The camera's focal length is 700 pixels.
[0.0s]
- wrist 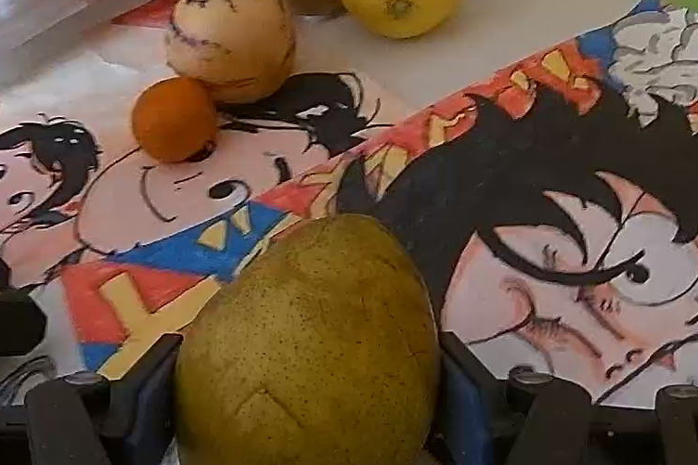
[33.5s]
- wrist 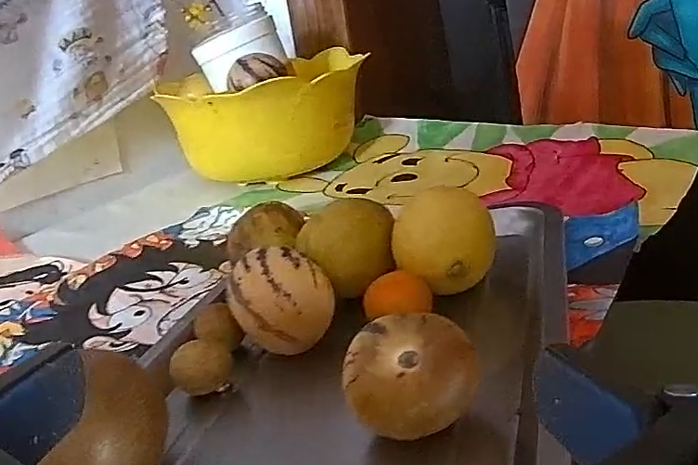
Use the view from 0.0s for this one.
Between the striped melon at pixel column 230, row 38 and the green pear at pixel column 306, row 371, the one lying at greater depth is the striped melon.
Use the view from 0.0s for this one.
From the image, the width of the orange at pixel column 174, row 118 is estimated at 3.3 cm.
